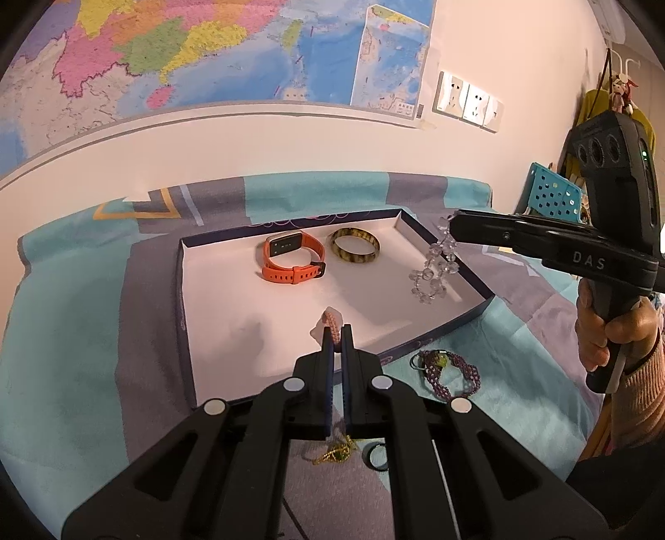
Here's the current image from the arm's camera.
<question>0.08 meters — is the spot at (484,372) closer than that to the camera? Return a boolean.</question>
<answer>false</answer>
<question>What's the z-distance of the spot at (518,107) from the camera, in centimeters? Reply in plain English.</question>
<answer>Along the camera's viewing axis, the spot at (518,107) is 46.2 centimeters out.</answer>
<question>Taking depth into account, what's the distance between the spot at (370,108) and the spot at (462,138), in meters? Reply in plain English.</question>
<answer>Straight-line distance, the spot at (370,108) to the spot at (462,138): 0.256 meters.</answer>
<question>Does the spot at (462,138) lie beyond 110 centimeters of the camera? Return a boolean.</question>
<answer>false</answer>
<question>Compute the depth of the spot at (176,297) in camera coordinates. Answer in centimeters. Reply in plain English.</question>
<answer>From where the picture was taken, the spot at (176,297) is about 18.0 centimeters away.</answer>
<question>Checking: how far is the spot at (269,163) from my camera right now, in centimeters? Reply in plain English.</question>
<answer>The camera sees the spot at (269,163) at a depth of 34.7 centimeters.</answer>
